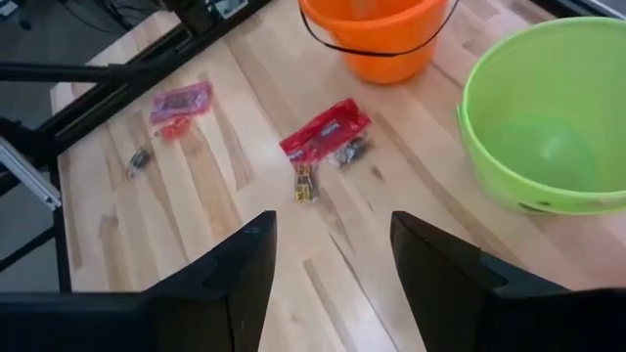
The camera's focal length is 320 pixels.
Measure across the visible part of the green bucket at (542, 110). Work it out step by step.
Real size ≈ 14.7 cm
Edges: (542, 23), (542, 211)
Apparent size = 211 - 23 = 188 px
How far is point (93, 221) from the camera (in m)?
0.49
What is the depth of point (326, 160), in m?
0.40
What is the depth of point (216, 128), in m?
0.48
